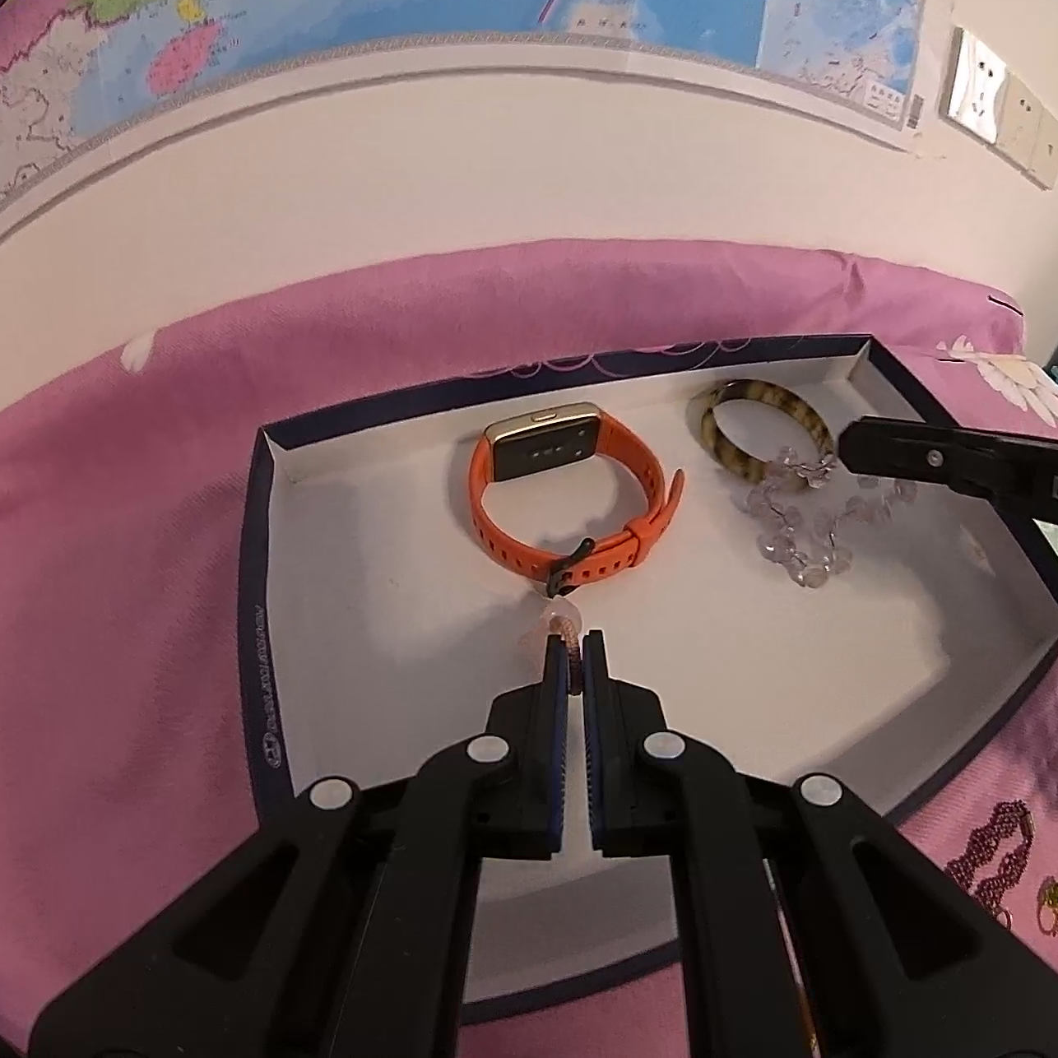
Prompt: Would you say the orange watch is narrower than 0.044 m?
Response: No.

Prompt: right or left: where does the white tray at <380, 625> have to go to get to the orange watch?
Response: right

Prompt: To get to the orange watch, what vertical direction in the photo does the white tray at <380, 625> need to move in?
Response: up

